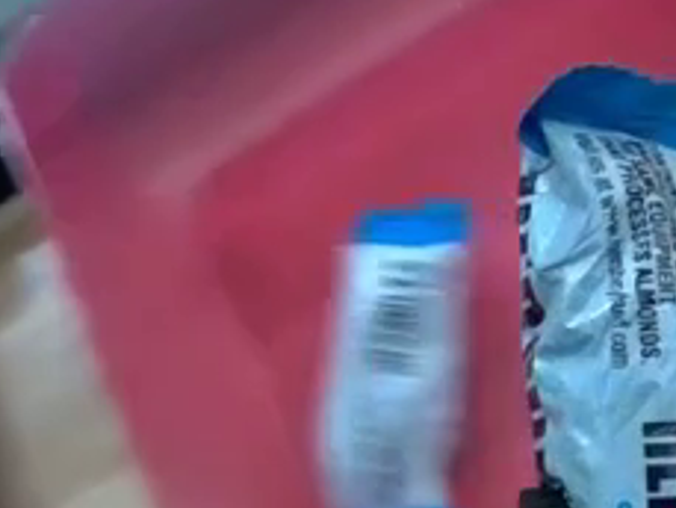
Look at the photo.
The surface at (650, 409) lies at roughly 9.0 centimetres from the camera.
The blue-and-silver bar near (615, 506) appears at a camera distance of 8.8 centimetres.
The depth of the surface at (222, 474) is 24.6 centimetres.
Comparing the surface at (332, 299) with the surface at (512, 444), the nearer to the camera is the surface at (512, 444).
As far as I can tell, the surface at (208, 409) is 26.2 centimetres from the camera.
The range from the camera to the surface at (255, 51) is 30.4 centimetres.
